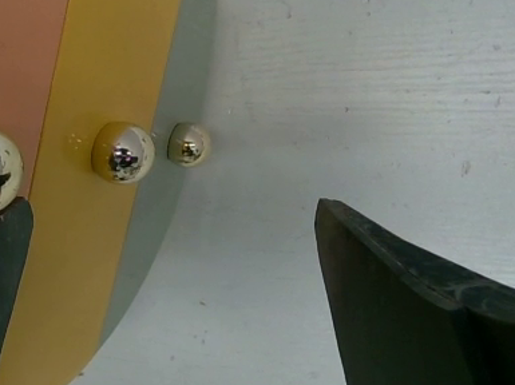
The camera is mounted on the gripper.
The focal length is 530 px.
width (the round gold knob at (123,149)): 2.2 cm
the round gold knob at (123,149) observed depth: 18.1 cm
